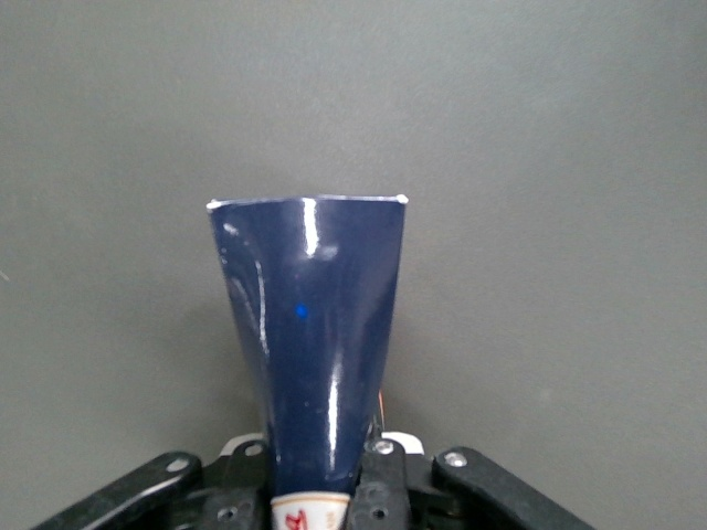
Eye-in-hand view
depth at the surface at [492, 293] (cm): 22.0
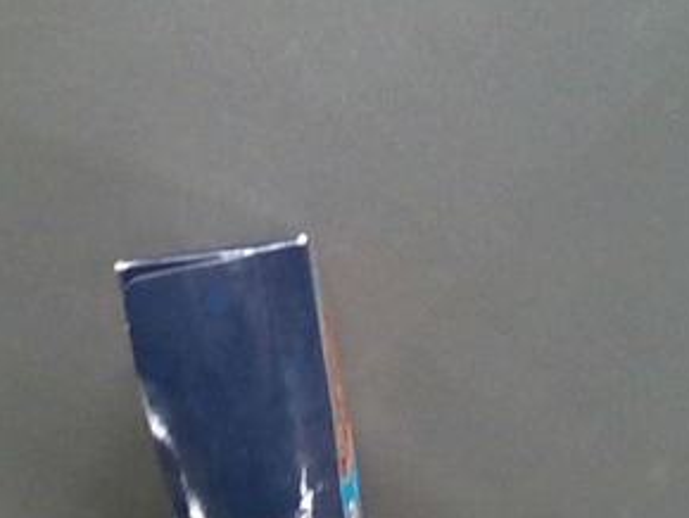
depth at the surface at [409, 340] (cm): 28.9
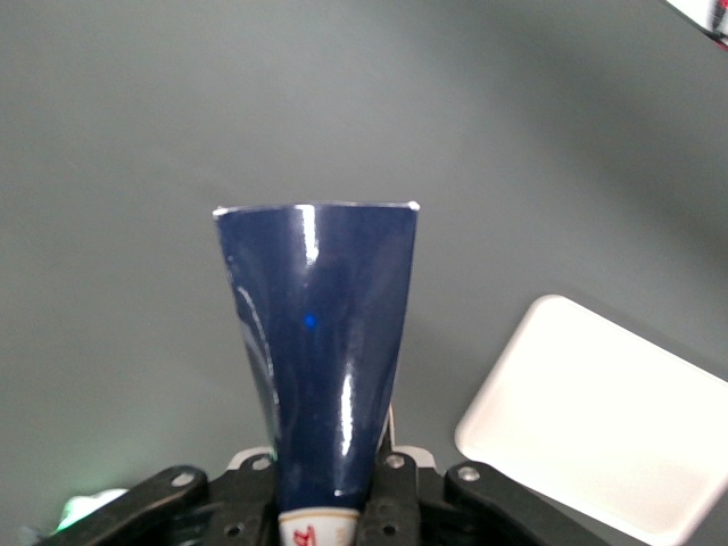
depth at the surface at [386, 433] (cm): 13.4
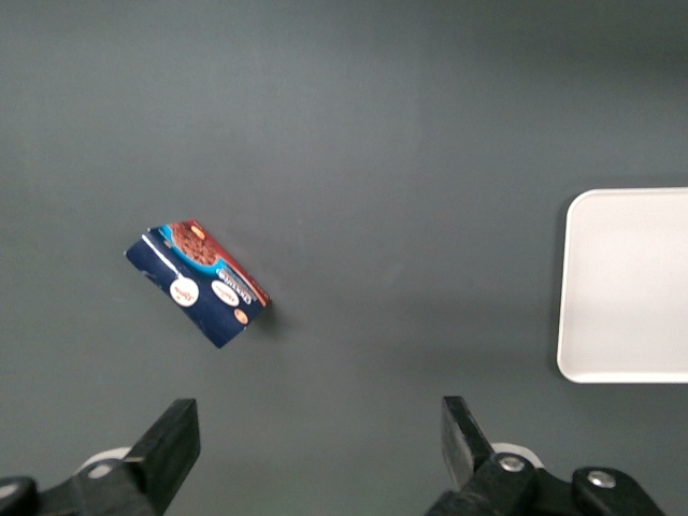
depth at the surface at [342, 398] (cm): 53.5
